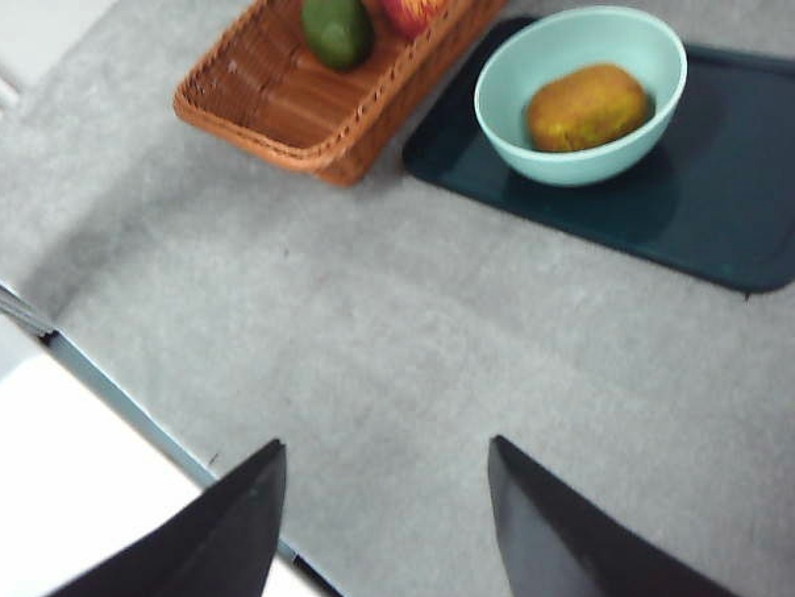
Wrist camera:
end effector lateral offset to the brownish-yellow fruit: 11.9cm to the right
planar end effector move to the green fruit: 3.7cm to the left / 11.2cm up
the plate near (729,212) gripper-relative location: 19.6cm to the right / 0.3cm up / 23.3cm forward
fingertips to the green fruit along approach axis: 41.7cm
